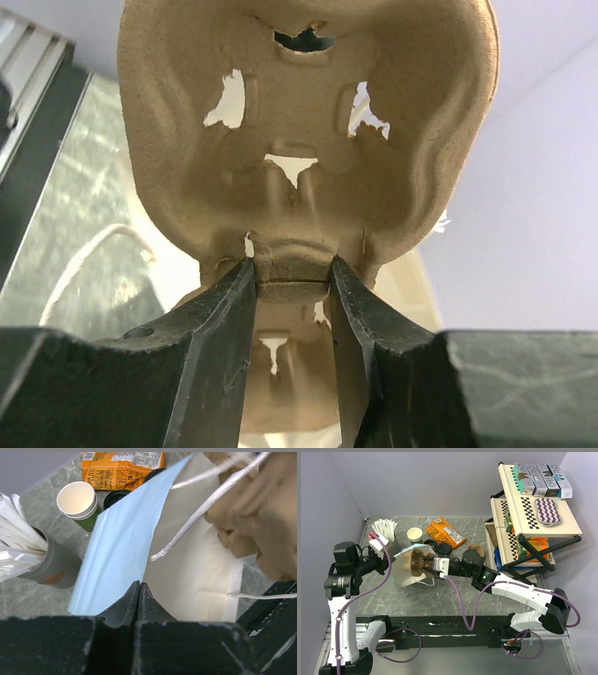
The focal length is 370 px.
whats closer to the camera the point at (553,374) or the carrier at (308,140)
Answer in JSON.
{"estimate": "point at (553,374)"}
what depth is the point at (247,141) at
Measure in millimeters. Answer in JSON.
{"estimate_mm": 131}
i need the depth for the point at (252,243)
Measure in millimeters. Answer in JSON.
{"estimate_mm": 134}
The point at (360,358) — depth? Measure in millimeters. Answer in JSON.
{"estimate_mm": 62}
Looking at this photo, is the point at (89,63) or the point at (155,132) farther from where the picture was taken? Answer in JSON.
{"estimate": "point at (89,63)"}
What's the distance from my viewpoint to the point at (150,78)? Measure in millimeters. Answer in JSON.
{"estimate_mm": 95}
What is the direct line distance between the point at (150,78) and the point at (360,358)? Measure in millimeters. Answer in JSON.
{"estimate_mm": 85}
